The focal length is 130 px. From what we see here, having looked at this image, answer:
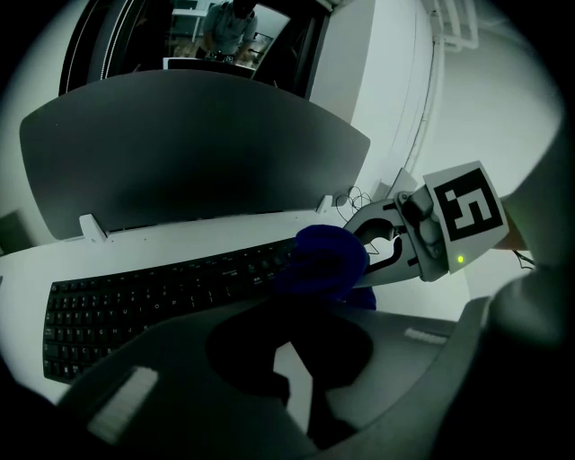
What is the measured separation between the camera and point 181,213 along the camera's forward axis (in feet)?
0.708

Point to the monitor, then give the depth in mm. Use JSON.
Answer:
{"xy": [190, 154], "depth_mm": 166}

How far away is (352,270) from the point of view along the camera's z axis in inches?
4.35

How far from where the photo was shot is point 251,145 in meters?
0.207

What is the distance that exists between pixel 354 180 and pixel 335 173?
10.9cm

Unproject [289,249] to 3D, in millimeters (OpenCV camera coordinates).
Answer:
(6, 32, 210)

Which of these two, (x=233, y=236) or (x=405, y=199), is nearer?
(x=405, y=199)

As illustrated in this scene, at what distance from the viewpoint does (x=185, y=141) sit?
0.497 feet

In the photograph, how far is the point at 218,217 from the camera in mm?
274

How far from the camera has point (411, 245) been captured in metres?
0.120

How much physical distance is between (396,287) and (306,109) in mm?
401

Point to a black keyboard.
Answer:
(154, 292)

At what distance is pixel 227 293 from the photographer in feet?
0.439

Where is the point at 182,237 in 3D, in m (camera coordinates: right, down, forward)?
(-0.183, 0.016, 0.208)

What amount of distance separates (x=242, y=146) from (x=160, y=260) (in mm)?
225

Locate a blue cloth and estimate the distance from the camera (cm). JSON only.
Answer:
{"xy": [325, 260], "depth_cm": 12.4}

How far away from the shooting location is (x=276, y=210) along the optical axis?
339 millimetres

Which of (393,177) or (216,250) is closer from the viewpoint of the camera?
(216,250)

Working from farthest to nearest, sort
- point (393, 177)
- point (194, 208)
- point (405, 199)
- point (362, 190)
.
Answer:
point (393, 177) > point (362, 190) > point (194, 208) > point (405, 199)

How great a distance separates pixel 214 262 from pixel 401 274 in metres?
0.220
